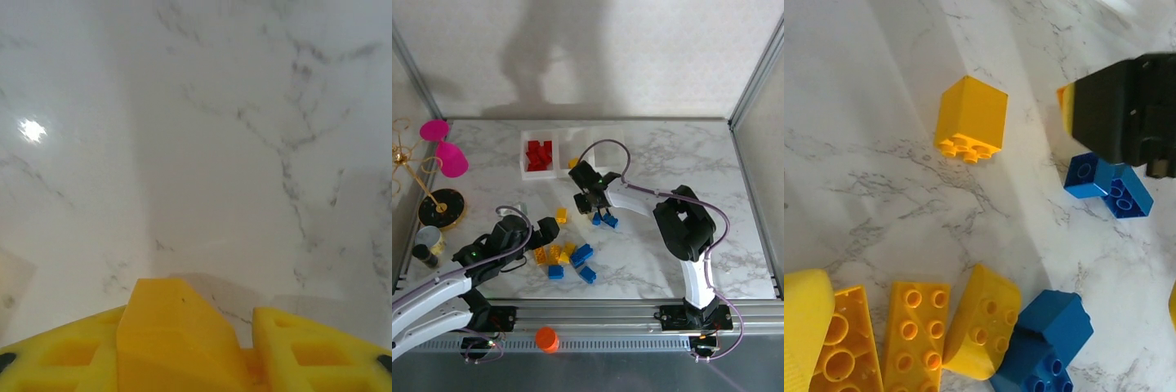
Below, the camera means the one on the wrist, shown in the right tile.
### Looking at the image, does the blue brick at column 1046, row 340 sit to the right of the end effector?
Yes

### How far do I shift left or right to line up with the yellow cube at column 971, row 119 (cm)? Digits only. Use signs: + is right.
-1.9

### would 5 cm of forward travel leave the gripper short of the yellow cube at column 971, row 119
Yes

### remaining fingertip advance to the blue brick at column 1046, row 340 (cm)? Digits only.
6.3

